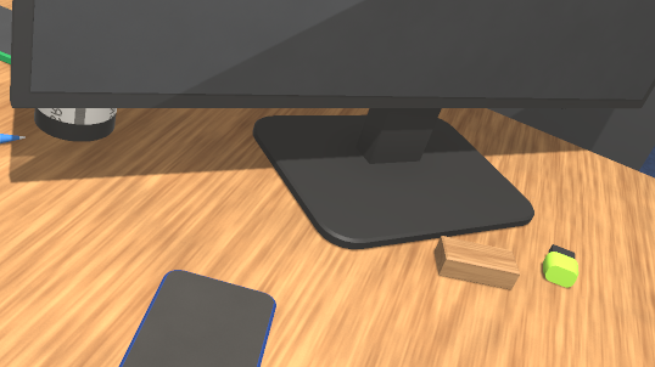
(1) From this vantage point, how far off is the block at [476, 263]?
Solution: About 48.9 cm.
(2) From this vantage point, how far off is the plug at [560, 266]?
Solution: About 51.7 cm.
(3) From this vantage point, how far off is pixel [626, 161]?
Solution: About 101.5 cm.
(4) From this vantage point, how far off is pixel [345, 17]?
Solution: About 46.1 cm.
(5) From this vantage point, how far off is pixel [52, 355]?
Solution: About 35.8 cm.
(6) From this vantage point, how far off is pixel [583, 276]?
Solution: About 54.5 cm.
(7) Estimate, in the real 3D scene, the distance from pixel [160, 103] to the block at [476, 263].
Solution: About 24.5 cm.
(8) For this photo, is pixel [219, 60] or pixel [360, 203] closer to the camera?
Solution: Pixel [219, 60].
